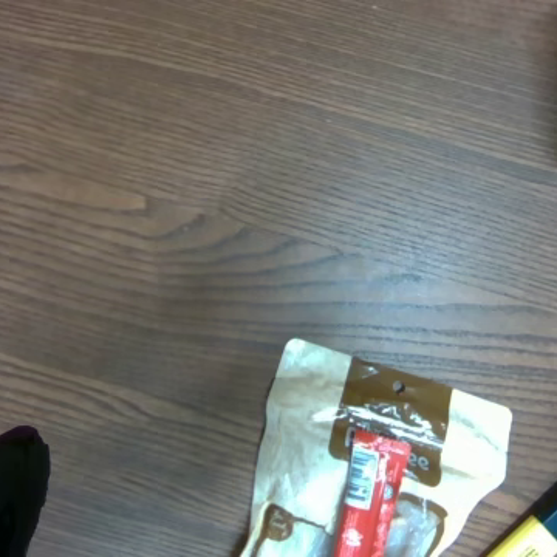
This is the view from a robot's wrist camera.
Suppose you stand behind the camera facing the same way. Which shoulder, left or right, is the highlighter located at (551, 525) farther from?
left
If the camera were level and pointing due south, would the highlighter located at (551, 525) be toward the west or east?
west
